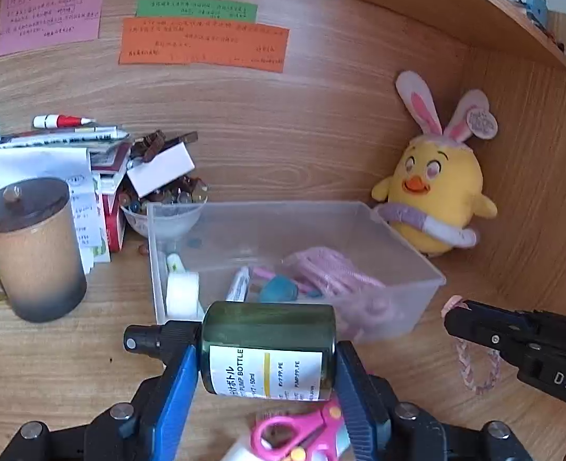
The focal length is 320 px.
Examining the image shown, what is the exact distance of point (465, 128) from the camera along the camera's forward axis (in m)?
0.42

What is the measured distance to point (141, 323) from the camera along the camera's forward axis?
0.27 meters

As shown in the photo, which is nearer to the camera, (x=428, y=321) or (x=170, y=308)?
(x=170, y=308)

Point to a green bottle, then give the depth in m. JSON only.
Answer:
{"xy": [268, 351], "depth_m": 0.107}

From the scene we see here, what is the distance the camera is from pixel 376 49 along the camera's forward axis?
0.41 metres

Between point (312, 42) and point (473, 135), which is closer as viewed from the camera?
point (312, 42)

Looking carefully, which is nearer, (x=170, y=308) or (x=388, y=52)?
(x=170, y=308)

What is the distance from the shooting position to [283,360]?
0.350ft

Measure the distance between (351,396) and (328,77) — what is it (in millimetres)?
432

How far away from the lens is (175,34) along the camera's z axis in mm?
328

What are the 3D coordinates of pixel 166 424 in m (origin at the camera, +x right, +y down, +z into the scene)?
(-0.029, 0.048, 0.066)

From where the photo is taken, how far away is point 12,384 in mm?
170

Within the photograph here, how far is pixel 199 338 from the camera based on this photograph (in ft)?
0.38

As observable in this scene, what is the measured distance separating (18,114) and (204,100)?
25.6 centimetres

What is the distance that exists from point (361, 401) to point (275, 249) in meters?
0.31

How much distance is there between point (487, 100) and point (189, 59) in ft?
1.47

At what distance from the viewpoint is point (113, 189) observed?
29.9 centimetres

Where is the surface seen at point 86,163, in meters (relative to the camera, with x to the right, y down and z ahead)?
(-0.176, -0.065, 0.248)
